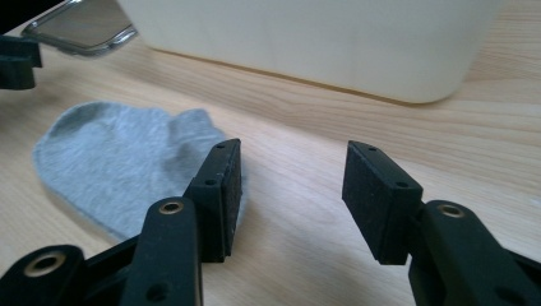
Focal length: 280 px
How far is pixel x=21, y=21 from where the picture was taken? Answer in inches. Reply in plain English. I'd estimate 17 inches.
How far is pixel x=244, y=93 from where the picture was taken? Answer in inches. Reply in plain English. I'd estimate 8 inches.
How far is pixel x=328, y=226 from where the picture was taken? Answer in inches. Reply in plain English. I'd estimate 5 inches.
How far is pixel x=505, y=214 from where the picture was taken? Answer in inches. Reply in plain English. I'd estimate 5 inches.
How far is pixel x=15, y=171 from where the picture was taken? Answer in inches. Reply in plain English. I'd estimate 8 inches.
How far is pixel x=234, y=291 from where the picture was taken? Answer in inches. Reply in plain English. I'd estimate 5 inches.
